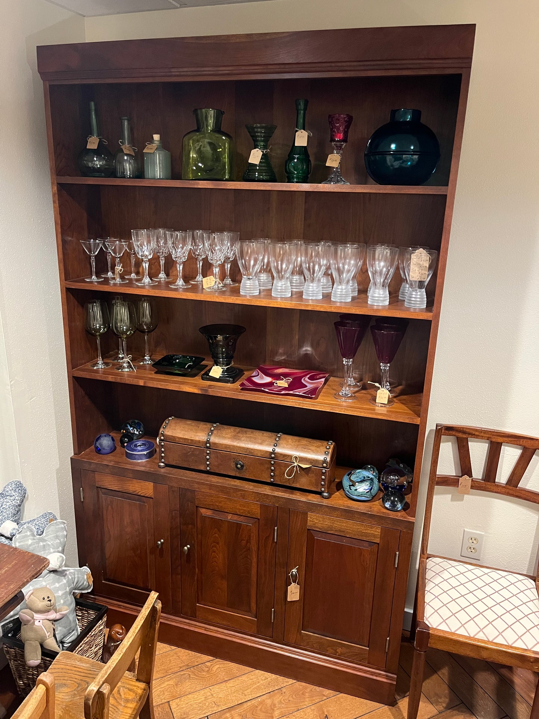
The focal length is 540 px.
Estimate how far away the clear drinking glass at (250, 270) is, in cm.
187.5
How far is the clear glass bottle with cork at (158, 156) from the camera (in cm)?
194.2
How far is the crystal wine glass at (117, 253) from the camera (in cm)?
201.2
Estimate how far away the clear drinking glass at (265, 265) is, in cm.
193.7
